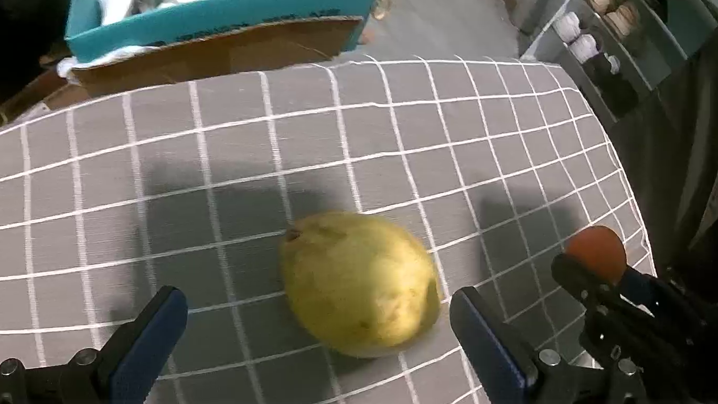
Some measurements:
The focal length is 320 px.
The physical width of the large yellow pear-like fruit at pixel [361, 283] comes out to 0.062 m.
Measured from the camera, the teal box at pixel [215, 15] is 0.267 m away.
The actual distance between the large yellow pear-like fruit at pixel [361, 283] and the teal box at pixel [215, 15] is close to 0.281 m.
